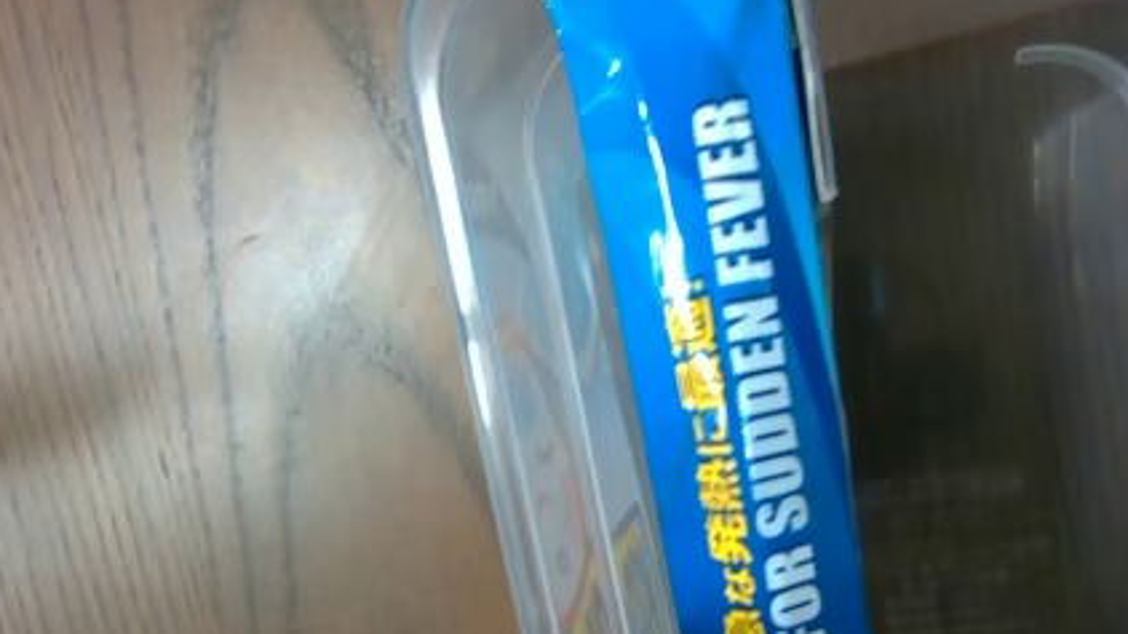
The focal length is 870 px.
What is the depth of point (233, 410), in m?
0.232
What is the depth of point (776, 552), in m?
0.092
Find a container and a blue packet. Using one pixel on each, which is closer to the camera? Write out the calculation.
Container: pixel (1110, 169), depth ≈ 17.2 cm
Blue packet: pixel (677, 30), depth ≈ 8.5 cm
Compare the depths: 8.5 < 17.2
Closer to the camera: blue packet
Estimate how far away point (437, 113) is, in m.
0.199
